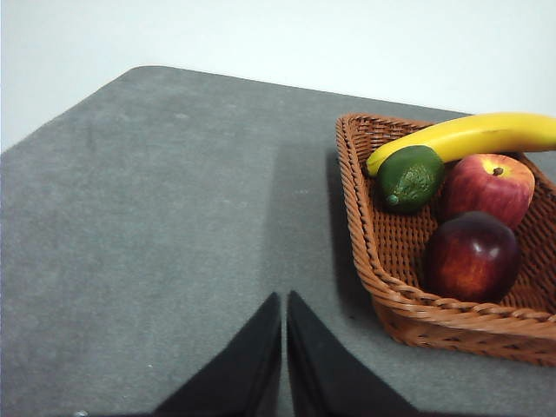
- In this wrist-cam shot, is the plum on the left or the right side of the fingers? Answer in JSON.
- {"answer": "right"}
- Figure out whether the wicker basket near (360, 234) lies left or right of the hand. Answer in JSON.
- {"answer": "right"}
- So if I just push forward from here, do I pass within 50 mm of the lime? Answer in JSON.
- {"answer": false}
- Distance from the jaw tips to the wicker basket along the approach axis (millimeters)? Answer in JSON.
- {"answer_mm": 125}
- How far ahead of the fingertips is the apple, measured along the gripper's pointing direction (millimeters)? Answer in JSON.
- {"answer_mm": 198}
